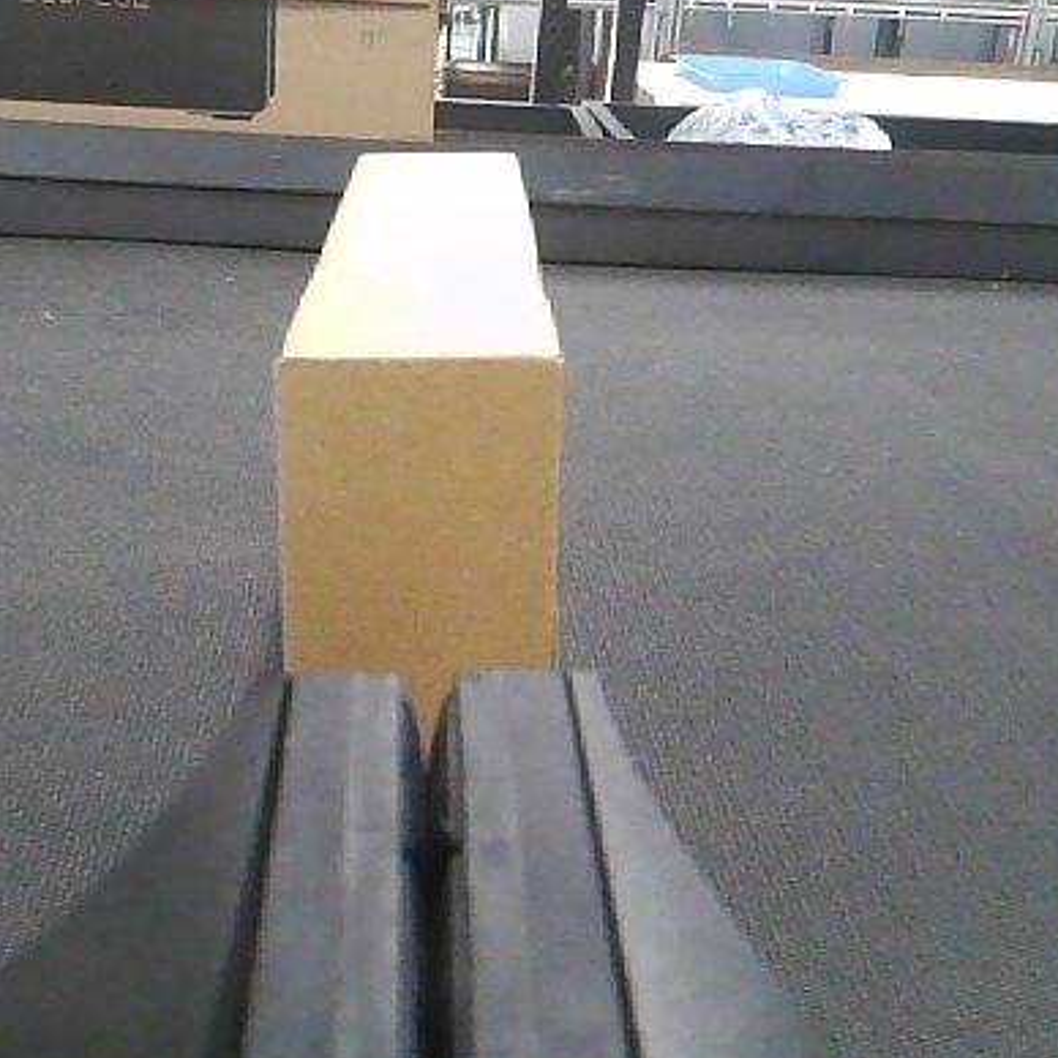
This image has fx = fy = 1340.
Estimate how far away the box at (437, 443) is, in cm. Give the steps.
Actual size ≈ 5.3 cm
Edges: (276, 443), (560, 443)
Size in the image = 560 - 276 = 284 px
Depth = focal length × actual size / size in the image = 1340 × 5.3 / 284 = 25.0 cm
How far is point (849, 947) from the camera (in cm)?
32.5
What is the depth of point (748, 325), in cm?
81.2
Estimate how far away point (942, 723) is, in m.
0.42
